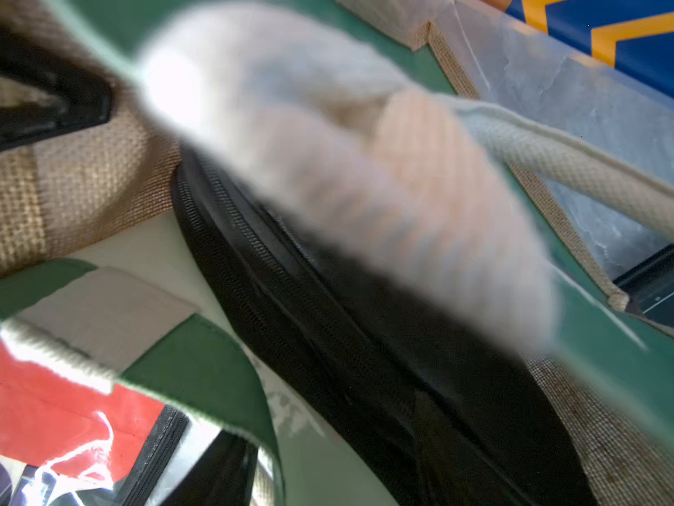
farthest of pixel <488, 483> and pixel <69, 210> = pixel <69, 210>
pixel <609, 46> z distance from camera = 299 mm
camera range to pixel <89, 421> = 238 mm
